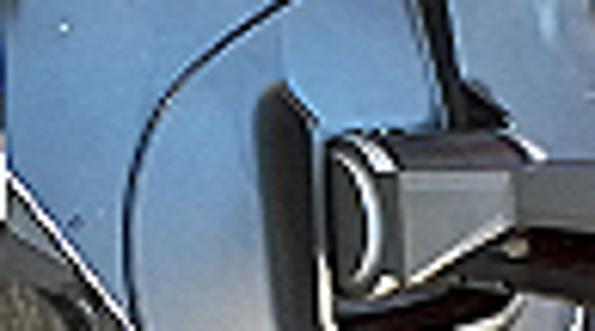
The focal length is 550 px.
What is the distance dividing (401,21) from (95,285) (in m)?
0.383

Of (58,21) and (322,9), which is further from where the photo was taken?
(322,9)

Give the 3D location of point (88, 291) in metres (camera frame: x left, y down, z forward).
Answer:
(0.152, 0.092, 0.385)

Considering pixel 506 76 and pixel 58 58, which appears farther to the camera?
pixel 506 76

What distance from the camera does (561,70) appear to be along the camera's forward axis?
64.4cm

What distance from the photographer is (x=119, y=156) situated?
1.312 feet

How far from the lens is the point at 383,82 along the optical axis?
1.779 ft

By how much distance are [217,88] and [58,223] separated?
6.36 inches

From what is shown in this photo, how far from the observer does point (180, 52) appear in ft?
1.425

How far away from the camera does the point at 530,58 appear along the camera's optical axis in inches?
24.48

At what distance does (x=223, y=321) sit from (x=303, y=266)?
0.078 metres

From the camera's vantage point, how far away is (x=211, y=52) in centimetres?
44.0

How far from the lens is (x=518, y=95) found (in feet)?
1.981

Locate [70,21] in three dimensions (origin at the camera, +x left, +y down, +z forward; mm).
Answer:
(169, -108, 398)

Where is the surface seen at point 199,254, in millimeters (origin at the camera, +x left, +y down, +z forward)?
(75, 68, 414)

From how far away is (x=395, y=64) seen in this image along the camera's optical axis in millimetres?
552

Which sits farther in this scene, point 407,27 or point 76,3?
point 407,27

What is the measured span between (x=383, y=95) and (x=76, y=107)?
0.286 metres

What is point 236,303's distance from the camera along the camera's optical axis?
422 mm

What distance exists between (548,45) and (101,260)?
0.530 meters

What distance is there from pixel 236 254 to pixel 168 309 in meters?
0.067
